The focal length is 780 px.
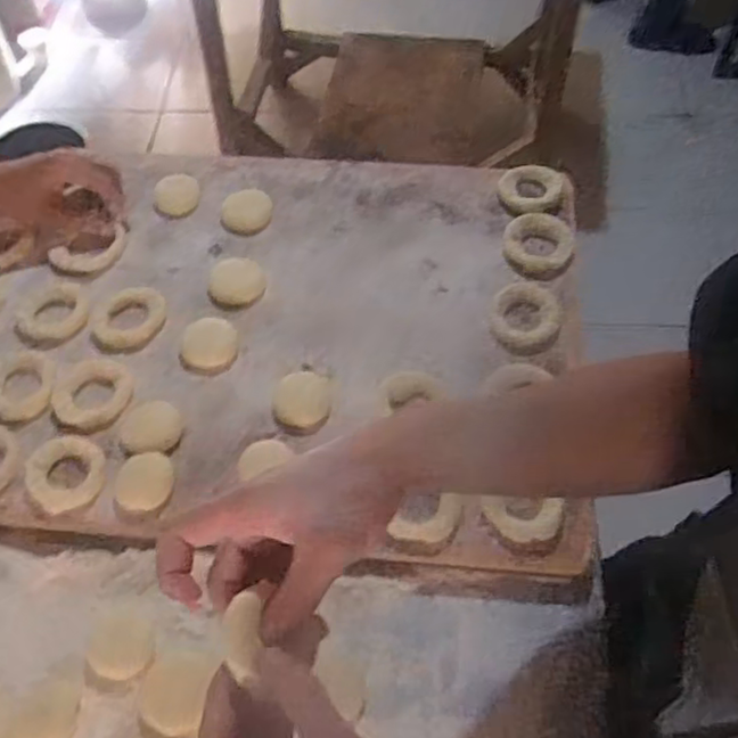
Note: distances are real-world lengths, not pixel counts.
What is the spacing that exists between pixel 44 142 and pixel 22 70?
0.885 m

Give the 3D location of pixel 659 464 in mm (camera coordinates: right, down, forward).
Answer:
(183, 60, 490)

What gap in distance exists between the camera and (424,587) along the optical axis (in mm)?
583

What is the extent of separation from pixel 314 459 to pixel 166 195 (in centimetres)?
48.1

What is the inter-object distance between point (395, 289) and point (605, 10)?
187.9 cm

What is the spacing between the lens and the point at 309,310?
0.707 meters

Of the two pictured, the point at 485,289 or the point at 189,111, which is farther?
the point at 189,111

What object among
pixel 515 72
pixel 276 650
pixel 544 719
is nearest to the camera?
pixel 276 650

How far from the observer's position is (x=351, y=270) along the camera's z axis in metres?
0.735

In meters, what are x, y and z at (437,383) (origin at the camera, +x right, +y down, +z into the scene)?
(0.058, 0.012, 0.655)

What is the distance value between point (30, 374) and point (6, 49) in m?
2.245

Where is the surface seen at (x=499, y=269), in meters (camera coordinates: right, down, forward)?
(0.122, -0.093, 0.729)

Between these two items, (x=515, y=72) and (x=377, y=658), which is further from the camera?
(x=515, y=72)

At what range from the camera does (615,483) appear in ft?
1.596

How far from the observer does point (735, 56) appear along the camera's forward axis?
231.9 cm

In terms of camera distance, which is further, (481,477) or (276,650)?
(481,477)

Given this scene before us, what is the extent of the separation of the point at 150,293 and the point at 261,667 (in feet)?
1.421

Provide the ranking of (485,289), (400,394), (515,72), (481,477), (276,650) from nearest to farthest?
(276,650) < (481,477) < (400,394) < (485,289) < (515,72)

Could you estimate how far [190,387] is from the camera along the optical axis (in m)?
0.661

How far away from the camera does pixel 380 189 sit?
79.5 centimetres

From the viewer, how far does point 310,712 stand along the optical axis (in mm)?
354

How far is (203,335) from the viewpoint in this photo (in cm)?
69.0

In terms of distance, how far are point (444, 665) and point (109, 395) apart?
346mm
